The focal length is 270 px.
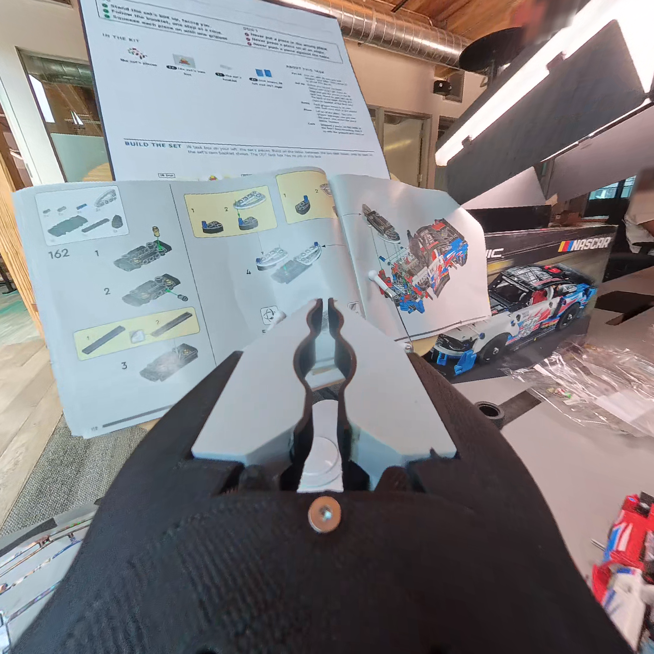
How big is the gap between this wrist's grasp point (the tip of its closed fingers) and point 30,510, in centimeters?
161.3

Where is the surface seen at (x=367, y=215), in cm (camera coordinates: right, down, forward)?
(4.4, -12.3, 30.2)

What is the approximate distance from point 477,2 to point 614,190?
301.1 cm

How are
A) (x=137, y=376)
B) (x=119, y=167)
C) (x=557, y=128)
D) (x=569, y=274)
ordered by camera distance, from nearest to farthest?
(x=137, y=376), (x=119, y=167), (x=557, y=128), (x=569, y=274)

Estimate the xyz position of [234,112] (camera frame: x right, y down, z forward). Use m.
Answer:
(-0.094, -0.218, 0.279)

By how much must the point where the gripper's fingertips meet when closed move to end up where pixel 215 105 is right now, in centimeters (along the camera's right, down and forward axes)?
(-11.1, -20.6, 12.0)

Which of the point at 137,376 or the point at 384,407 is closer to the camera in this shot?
the point at 384,407

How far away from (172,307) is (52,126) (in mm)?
3773

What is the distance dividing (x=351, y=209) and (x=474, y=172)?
20.8 cm

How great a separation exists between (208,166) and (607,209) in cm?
522.9

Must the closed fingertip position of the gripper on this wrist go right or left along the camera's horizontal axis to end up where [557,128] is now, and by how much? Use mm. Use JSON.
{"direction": "right", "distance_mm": 222}

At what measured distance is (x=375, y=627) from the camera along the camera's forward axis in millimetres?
38

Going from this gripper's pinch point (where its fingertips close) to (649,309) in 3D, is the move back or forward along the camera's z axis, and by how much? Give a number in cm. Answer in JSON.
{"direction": "forward", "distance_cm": 55.5}

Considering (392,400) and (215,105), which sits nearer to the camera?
(392,400)

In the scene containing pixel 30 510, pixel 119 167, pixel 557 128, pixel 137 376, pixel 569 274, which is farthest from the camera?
pixel 30 510

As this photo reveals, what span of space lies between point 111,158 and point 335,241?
0.20 m

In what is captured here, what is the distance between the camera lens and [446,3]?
3.48 meters

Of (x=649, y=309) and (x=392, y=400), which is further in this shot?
(x=649, y=309)

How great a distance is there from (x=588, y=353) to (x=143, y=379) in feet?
1.92

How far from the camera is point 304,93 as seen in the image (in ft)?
1.04

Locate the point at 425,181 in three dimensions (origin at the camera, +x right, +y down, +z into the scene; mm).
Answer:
(1645, -2443, 4593)

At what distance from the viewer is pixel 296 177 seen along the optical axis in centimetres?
26.1

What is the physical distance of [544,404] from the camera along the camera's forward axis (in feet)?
1.46

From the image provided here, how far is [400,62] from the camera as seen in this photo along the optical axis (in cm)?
370.5

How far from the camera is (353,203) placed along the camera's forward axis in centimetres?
29.4

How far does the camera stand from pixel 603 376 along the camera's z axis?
39.4 centimetres

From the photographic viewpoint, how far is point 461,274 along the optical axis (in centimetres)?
39.3
